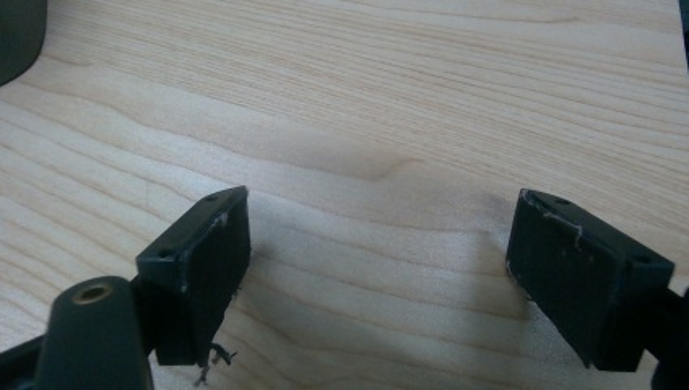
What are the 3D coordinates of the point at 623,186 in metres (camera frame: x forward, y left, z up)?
(0.114, -0.091, 0.003)

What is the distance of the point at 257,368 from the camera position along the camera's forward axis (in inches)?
3.50

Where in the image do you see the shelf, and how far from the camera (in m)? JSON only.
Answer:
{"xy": [18, 38], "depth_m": 0.145}

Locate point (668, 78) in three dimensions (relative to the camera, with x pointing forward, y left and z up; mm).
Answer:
(137, -127, 45)

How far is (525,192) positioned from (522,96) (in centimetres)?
6.4

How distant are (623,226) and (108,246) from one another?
0.156 meters

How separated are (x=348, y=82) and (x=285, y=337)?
0.094 meters

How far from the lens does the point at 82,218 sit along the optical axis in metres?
0.109

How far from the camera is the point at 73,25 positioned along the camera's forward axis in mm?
154

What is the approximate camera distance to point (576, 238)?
0.224ft

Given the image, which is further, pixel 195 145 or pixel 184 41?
pixel 184 41

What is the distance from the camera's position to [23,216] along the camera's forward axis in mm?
109

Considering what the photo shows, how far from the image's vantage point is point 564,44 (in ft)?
0.481

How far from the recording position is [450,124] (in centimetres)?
12.6

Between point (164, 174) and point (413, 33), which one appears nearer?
point (164, 174)

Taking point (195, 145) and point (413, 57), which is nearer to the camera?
point (195, 145)

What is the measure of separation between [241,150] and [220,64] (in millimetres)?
45

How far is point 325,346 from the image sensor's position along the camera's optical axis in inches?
3.59
